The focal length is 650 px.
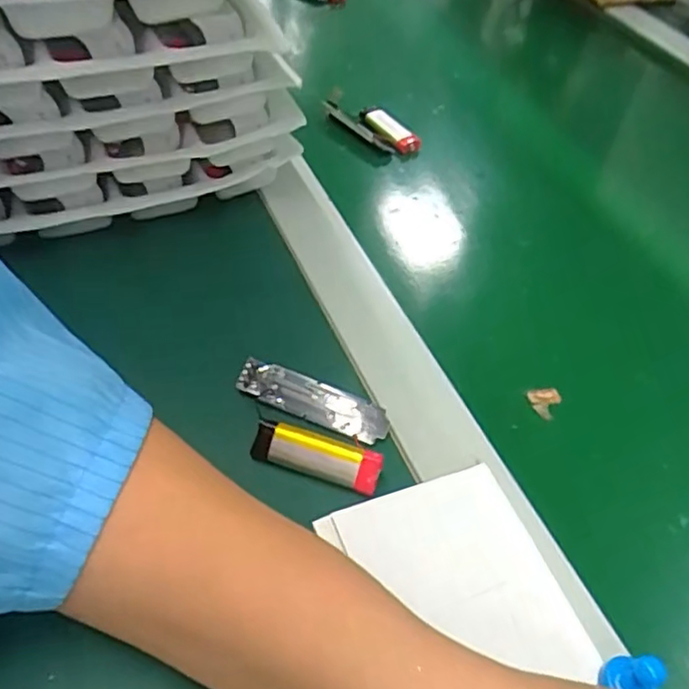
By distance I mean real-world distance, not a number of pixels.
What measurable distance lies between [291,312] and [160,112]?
214mm

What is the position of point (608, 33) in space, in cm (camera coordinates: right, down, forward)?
(29.1, -34.3, 71.5)

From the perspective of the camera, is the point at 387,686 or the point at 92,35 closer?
the point at 387,686

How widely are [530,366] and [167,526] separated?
1.07m

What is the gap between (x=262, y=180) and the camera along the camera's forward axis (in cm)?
39.0

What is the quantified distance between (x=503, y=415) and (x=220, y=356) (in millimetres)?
819

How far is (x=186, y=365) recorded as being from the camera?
20.13 inches

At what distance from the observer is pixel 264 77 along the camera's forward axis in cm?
33.3

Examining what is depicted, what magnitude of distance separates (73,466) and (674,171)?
2.938 ft

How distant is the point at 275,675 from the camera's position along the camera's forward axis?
175mm

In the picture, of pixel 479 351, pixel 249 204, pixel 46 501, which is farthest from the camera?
pixel 479 351

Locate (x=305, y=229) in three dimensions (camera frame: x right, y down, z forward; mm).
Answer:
(-26, -77, 439)

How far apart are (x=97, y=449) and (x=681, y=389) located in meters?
1.08

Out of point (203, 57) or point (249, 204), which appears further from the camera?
point (249, 204)

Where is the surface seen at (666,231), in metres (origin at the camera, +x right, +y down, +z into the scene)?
(0.469, -0.164, 0.945)

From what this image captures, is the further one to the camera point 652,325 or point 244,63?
point 652,325

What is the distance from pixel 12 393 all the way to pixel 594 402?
110.8 cm

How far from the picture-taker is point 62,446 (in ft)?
0.63

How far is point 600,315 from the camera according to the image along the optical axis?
1.08 meters

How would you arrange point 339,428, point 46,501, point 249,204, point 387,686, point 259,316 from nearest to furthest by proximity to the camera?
point 387,686 < point 46,501 < point 339,428 < point 249,204 < point 259,316

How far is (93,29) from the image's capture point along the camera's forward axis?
0.943ft

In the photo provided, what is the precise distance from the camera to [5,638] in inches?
8.38

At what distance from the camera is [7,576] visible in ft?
0.62
